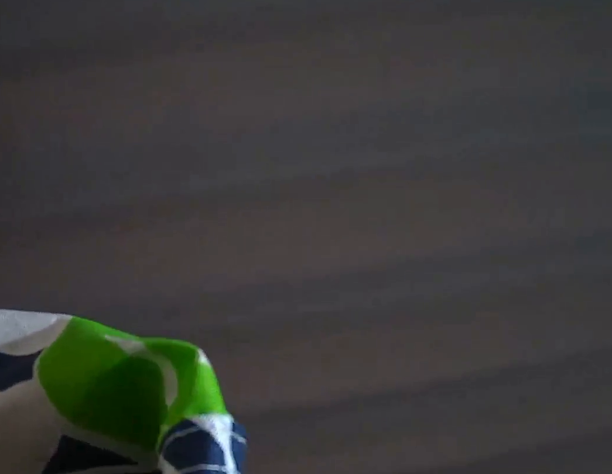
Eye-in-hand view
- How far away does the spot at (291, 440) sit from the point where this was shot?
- around 94.9cm
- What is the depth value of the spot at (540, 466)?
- around 110.7cm
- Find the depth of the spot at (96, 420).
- around 11.6cm
